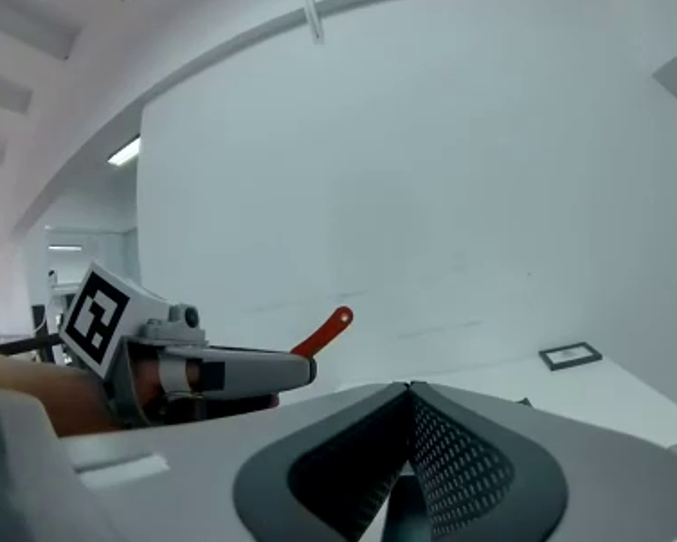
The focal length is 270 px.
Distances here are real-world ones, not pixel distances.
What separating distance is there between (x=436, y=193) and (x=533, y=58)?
581mm

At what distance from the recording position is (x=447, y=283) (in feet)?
2.391

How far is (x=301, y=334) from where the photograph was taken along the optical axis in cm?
91.0

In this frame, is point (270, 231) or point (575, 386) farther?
point (270, 231)

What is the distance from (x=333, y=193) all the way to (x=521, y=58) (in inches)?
30.07

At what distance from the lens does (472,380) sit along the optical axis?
2.134 ft

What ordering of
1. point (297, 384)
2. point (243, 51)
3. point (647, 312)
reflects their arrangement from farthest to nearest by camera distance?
point (243, 51) > point (647, 312) > point (297, 384)

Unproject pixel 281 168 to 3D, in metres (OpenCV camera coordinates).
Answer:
(-0.202, -0.343, 0.912)

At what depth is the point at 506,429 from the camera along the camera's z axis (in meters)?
0.061

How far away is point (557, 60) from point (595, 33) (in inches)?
9.31

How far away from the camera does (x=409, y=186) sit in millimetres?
754

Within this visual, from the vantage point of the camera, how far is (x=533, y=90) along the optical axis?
1.918 ft

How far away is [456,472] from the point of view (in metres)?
0.066

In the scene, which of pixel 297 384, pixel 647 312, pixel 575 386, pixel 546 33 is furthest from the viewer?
pixel 546 33

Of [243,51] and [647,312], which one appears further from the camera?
[243,51]

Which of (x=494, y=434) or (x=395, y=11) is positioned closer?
(x=494, y=434)

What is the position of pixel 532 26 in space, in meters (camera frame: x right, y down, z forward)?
(0.598, -0.845, 0.554)

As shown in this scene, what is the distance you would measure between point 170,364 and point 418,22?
1124mm

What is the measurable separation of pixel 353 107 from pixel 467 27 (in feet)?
1.607

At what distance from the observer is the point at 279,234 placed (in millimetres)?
922

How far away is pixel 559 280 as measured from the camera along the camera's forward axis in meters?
0.603

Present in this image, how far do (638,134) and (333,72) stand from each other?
105.5cm

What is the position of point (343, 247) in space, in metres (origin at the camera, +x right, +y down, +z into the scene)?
(0.012, -0.071, 0.840)
